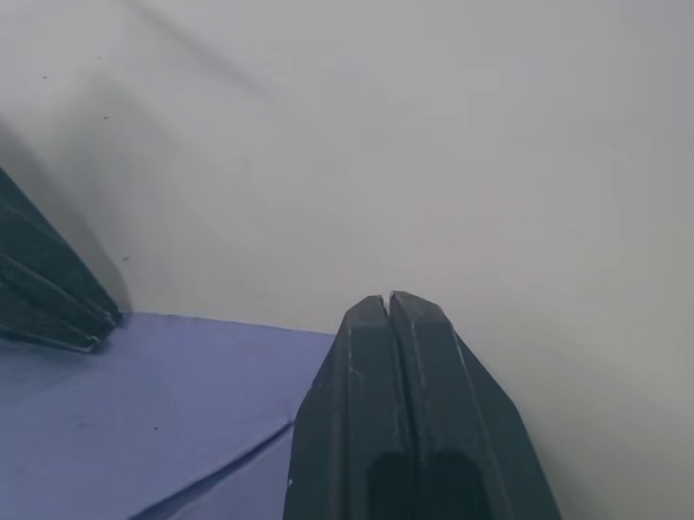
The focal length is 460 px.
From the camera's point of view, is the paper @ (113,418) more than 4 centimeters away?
yes
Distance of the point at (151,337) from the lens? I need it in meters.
Roughly 0.101 meters.
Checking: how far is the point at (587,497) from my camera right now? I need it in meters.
The point at (587,497) sits about 0.079 meters away.
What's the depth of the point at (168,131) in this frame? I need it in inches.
The depth is 5.7 inches.
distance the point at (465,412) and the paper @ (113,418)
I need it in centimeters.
Straight line: 7.1 centimeters.
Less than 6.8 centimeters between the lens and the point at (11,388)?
no
